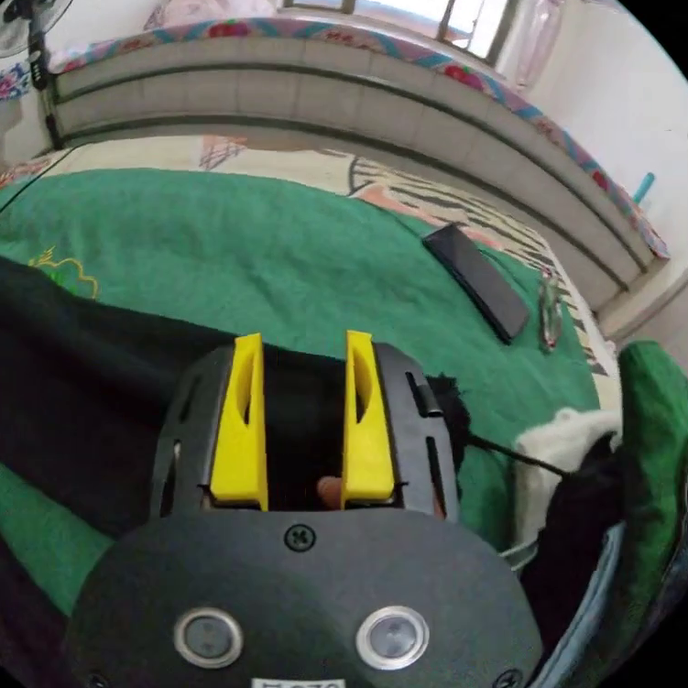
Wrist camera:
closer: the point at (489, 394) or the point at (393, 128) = point at (489, 394)
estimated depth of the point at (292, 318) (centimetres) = 26.2
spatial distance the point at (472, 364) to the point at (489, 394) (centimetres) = 4.1
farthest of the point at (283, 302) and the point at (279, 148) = point at (279, 148)
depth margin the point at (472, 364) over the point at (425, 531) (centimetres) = 24.3
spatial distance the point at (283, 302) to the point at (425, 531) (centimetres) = 25.0
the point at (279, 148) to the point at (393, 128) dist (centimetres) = 61.7
